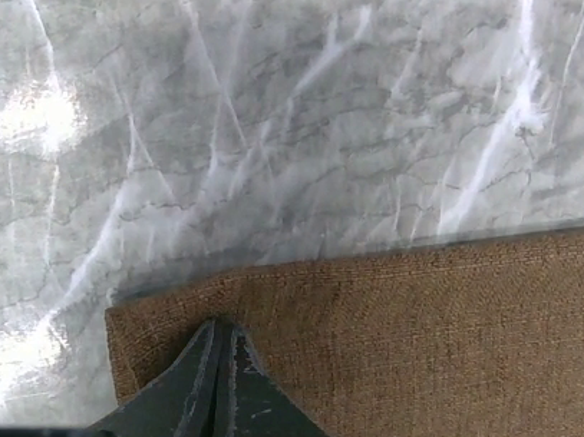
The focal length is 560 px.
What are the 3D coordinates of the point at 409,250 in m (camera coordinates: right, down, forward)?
(0.033, 0.009, 0.161)

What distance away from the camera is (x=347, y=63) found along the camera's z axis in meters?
0.147

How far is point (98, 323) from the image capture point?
0.468ft

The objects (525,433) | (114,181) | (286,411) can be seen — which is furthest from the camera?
(525,433)

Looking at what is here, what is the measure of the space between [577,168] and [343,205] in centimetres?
7.1

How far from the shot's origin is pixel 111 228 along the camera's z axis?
0.139m

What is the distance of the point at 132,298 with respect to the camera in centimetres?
14.4

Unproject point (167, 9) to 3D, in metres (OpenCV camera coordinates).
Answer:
(-0.029, -0.049, 0.134)

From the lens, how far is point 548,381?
0.177 meters

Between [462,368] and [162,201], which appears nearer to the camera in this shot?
[162,201]

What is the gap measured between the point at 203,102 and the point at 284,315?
5.9 cm

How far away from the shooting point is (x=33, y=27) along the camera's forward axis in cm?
12.7

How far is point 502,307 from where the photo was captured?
16.8cm

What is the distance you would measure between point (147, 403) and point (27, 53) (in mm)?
88

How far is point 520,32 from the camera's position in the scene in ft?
0.516

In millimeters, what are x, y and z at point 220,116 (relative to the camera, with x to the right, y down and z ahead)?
(-18, -25, 141)

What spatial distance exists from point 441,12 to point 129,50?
7.9 centimetres

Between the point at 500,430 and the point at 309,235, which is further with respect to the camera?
the point at 500,430

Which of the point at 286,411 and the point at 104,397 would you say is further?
the point at 104,397

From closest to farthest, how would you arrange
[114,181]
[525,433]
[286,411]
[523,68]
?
1. [286,411]
2. [114,181]
3. [523,68]
4. [525,433]

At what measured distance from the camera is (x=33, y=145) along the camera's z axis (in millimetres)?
131

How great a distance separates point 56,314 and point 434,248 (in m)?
0.105

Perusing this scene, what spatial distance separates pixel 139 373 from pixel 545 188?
0.409 ft
